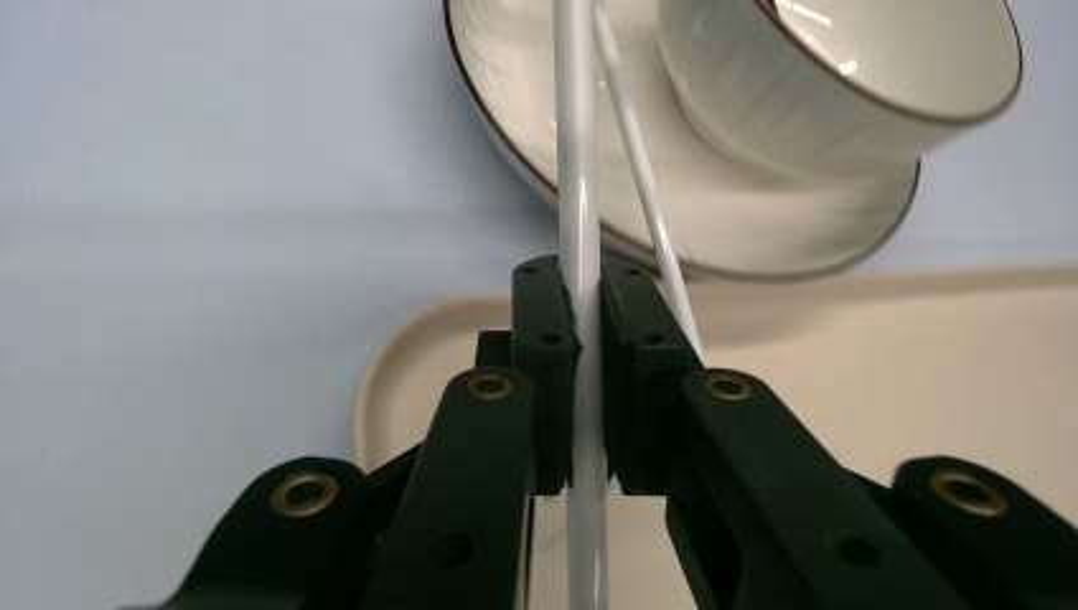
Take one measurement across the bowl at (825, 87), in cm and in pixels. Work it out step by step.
Actual size ≈ 9.8 cm
Edges: (677, 88), (1018, 88)
Size in the image = 1018 − 677 = 341 px
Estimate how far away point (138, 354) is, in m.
0.138
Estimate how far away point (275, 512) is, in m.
0.053
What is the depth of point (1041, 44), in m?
0.320
